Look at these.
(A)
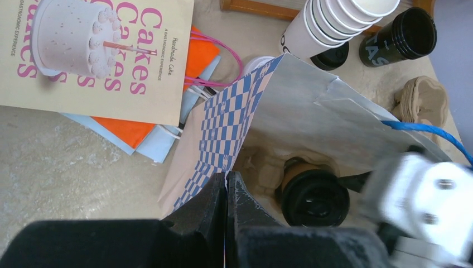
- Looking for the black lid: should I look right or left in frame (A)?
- right
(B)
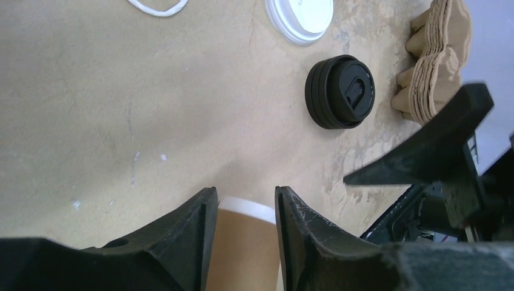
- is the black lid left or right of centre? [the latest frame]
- right
